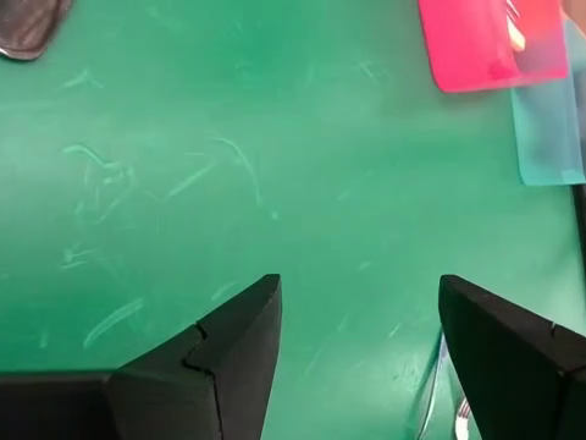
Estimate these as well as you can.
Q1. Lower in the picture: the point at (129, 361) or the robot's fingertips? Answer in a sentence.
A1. In the picture, the point at (129, 361) appears lower than the robot's fingertips.

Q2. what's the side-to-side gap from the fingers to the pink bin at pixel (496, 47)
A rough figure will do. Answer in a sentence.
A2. Relative to the jaws, the side-to-side position of the pink bin is 0.12 meters to the right.

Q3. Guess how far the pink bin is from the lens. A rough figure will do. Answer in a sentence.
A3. In camera coordinates, the pink bin has a depth of 0.29 meters.

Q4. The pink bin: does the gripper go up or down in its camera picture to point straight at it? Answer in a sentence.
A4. Per the wrist feed, pointing the jaws at the pink bin needs a move up.

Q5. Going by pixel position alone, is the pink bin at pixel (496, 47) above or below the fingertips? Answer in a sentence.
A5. In the photo, the pink bin at pixel (496, 47) is above the fingertips.

